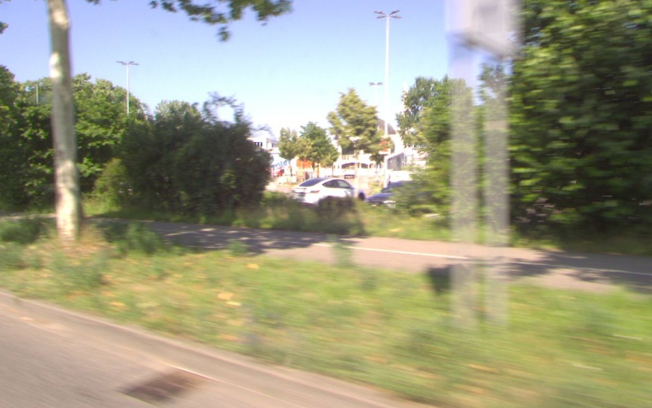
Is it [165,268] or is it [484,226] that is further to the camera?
[484,226]

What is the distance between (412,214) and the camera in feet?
46.1

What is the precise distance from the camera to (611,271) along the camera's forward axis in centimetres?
760

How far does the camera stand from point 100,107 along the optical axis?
2510 centimetres

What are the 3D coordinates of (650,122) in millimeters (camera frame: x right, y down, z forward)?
(5751, -1375, 8748)

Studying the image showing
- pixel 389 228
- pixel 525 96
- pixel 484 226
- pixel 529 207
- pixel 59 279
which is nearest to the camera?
pixel 59 279

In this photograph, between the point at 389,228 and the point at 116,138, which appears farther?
the point at 116,138

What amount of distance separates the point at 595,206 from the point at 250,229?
28.8ft

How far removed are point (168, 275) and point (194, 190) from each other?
10894 millimetres

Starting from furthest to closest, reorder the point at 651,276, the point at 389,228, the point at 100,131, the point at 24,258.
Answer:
1. the point at 100,131
2. the point at 389,228
3. the point at 24,258
4. the point at 651,276

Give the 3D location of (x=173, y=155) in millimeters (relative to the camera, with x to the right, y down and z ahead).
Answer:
(-5574, -1723, 19552)

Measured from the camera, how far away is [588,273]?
7535mm

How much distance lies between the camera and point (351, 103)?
2425cm

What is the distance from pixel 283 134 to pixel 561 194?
4137 centimetres

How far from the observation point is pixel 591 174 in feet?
30.7

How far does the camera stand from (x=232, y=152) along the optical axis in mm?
17515

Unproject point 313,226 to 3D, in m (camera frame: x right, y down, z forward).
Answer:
(-0.33, 0.58, 14.15)

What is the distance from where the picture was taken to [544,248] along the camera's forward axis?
10.2 meters

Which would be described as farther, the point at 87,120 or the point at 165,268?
the point at 87,120

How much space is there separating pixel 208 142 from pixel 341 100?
8428 millimetres

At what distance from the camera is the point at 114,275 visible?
7608 millimetres

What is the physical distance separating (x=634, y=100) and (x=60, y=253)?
1074 centimetres

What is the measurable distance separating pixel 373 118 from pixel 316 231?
12297mm
